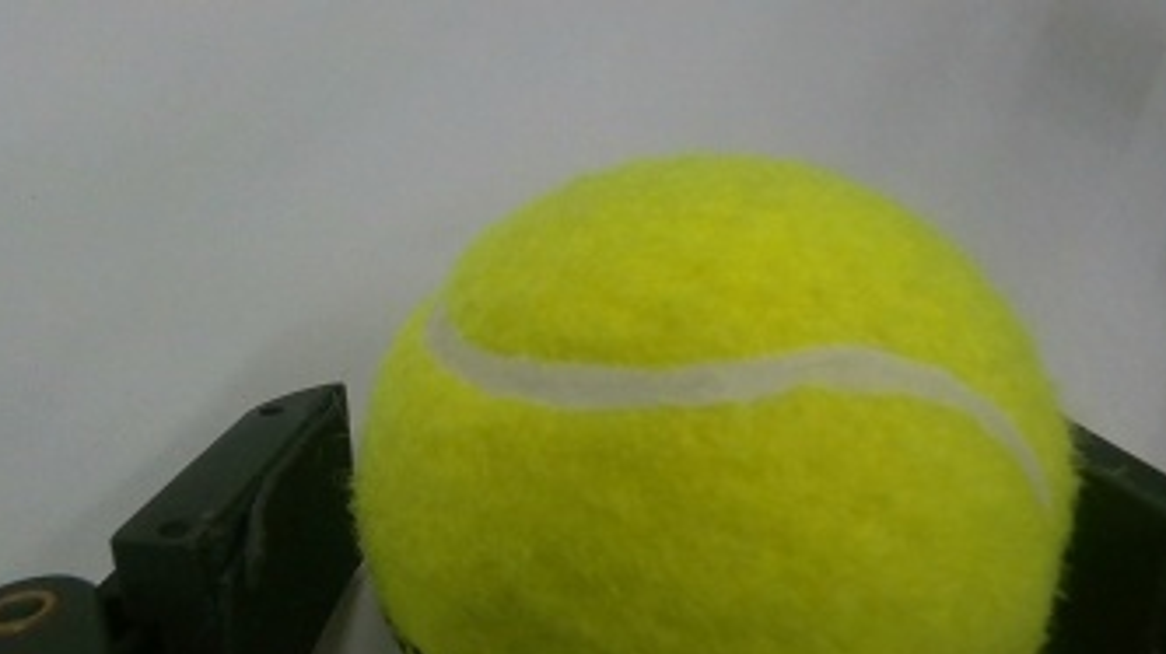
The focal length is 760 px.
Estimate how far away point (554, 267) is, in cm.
5.5
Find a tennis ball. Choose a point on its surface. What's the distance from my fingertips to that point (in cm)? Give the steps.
Where the fingertips would meet: at (628, 433), depth ≈ 11.2 cm
Tennis ball: at (716, 480), depth ≈ 4.7 cm
Ahead = object depth - fingertip depth = 4.7 - 11.2 = -6.5 cm
Right of the fingertips ≈ 0.0 cm
Down from the fingertips ≈ 0.2 cm
Straight-line distance = sqrt(ahead^2 + right^2 + down^2) = sqrt((-6.5)^2 + 0.0^2 + 0.2^2) = 6.5 cm
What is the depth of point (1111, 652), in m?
0.074
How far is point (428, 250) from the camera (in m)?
0.127
